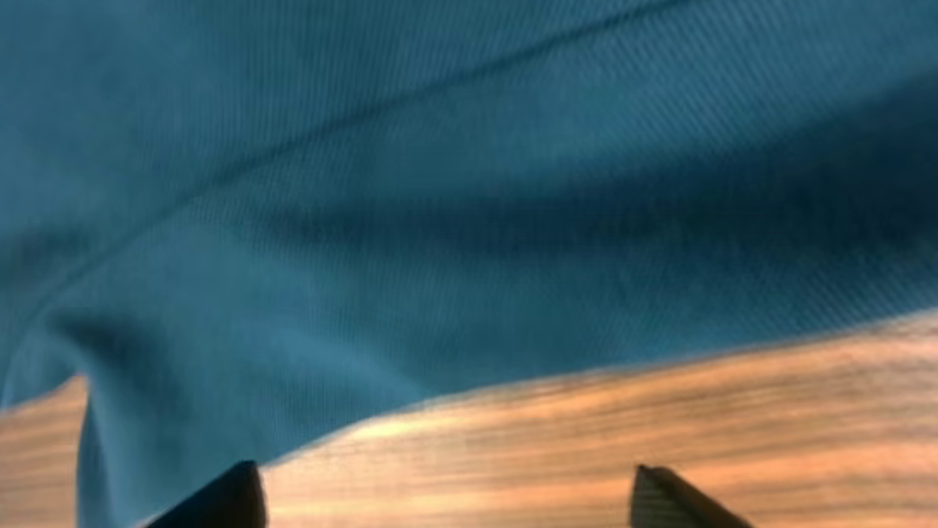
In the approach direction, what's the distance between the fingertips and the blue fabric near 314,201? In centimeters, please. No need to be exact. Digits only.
5
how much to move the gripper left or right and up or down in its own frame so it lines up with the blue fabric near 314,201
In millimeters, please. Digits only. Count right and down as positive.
(-32, -37)
